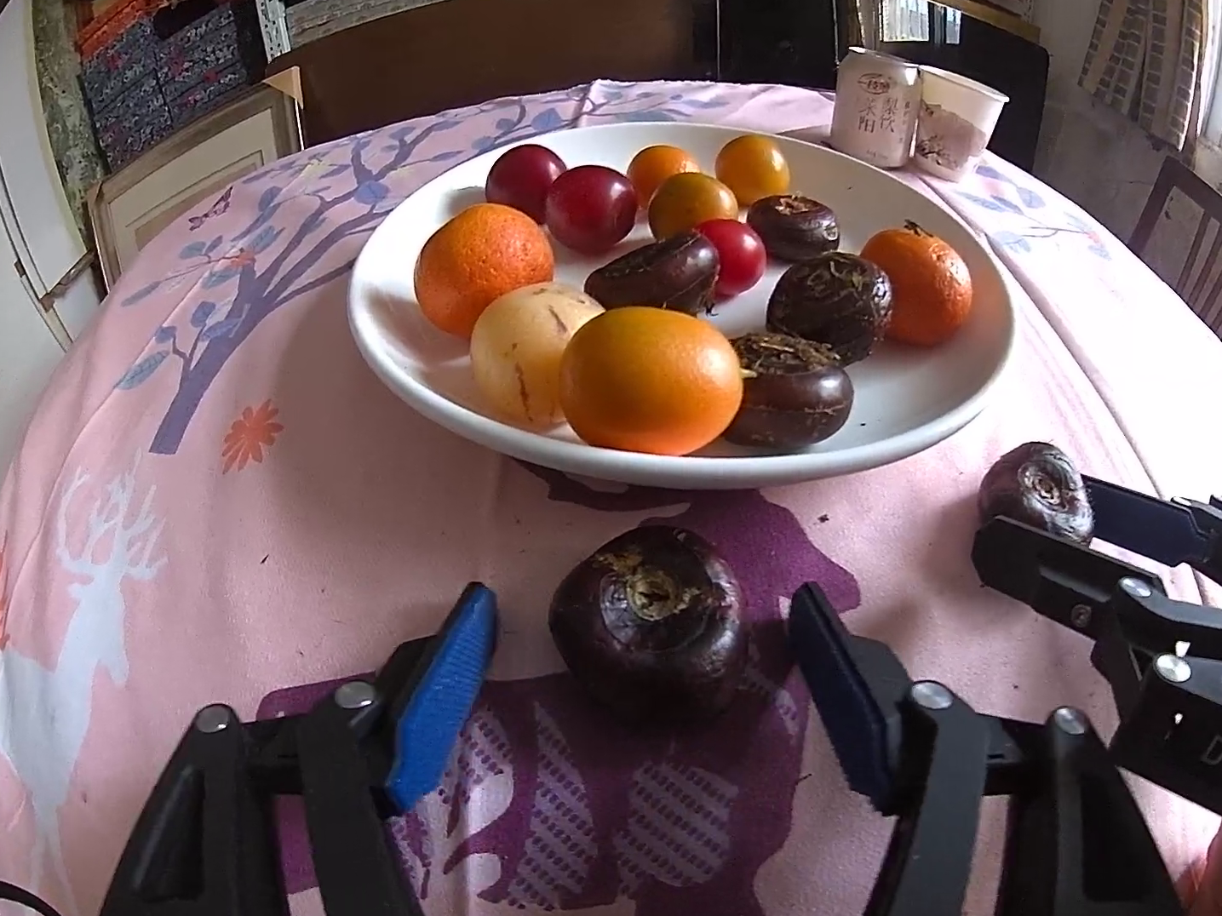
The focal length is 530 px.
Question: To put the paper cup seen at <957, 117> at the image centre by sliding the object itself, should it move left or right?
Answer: left

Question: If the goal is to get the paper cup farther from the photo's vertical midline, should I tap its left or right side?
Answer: left

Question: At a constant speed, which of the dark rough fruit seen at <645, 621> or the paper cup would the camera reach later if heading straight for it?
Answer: the paper cup

